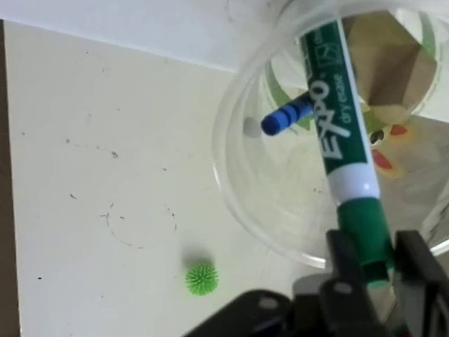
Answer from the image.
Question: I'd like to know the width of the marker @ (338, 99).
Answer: Approximately 1.7 cm.

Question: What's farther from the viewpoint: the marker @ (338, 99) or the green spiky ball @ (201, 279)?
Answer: The green spiky ball.

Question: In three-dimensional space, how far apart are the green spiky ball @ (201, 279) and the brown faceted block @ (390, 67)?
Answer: Approximately 45.7 cm.

